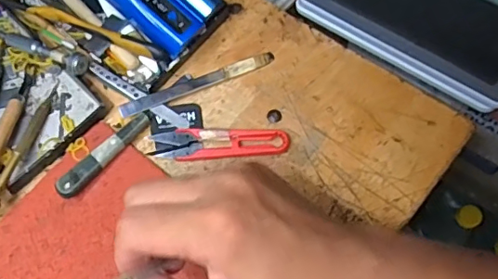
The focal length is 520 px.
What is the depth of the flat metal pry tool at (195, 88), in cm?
41.1
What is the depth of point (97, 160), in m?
0.376
